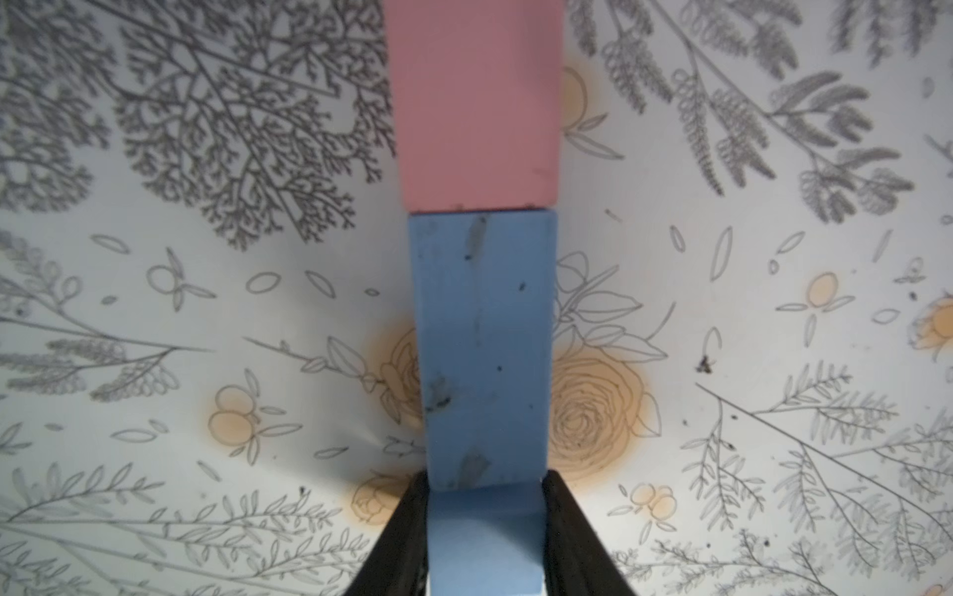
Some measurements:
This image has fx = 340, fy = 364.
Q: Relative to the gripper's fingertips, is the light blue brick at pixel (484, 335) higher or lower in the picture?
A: The light blue brick at pixel (484, 335) is higher in the picture.
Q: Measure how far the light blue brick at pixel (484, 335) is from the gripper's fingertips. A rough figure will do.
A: Around 2 in, I'd say.
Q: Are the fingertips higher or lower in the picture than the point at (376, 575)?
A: In the picture, the fingertips appear higher than the point at (376, 575).
